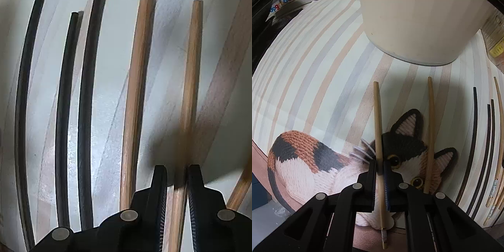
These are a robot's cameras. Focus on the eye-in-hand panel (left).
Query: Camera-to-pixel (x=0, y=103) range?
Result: About 0.123 meters
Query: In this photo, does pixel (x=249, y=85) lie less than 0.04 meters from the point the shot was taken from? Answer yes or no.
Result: No
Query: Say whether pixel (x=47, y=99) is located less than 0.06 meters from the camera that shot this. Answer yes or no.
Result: No
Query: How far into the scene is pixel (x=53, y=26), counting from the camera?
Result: About 0.107 meters
